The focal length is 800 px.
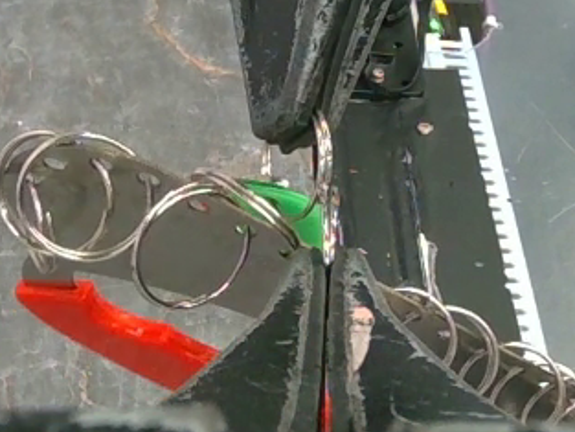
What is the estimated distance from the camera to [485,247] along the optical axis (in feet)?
1.658

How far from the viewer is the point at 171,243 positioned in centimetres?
15.4

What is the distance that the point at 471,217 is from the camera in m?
0.517

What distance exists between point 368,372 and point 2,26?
555mm

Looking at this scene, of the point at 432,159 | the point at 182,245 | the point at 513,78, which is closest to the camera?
the point at 182,245

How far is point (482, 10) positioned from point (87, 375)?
412 millimetres

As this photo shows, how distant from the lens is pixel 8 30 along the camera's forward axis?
1.894 feet

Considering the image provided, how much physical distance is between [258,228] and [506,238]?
390 millimetres

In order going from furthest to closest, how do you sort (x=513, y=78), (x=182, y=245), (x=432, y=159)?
(x=513, y=78)
(x=432, y=159)
(x=182, y=245)

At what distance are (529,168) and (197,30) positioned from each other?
0.265 meters

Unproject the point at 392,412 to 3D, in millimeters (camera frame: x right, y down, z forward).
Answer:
(10, 19, 78)

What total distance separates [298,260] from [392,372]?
5.2cm

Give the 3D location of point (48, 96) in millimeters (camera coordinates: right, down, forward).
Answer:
(-161, -82, 545)

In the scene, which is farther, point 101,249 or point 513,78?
point 513,78

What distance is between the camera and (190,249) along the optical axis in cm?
15.4

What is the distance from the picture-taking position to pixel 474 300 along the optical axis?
19.02 inches

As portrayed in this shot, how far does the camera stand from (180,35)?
23.23 inches

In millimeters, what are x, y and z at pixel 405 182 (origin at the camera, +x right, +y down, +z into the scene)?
(80, -23, 529)

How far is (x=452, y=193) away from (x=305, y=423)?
46.3 cm

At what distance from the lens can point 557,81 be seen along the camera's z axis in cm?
59.7

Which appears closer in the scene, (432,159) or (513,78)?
(432,159)

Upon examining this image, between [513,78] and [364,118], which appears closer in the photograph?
[364,118]

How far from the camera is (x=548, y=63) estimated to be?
1.991 feet
